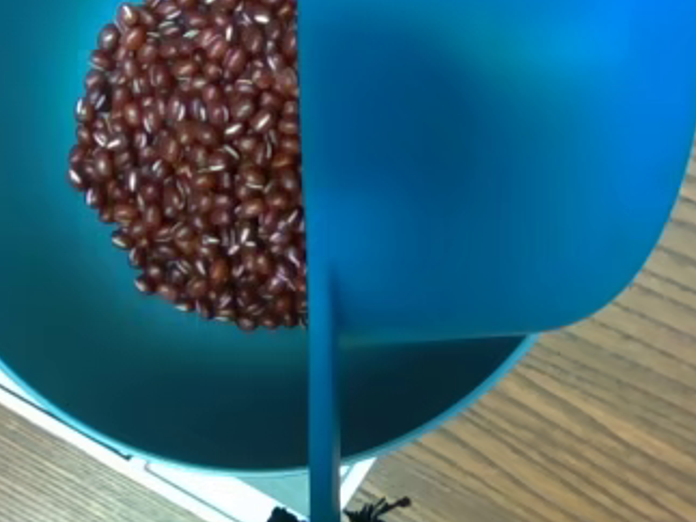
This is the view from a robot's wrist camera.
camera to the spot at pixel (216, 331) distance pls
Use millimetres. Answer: 212 mm
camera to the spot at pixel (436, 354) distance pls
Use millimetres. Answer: 182 mm
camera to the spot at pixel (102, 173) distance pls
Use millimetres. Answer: 209 mm
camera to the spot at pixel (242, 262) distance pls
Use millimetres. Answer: 207 mm
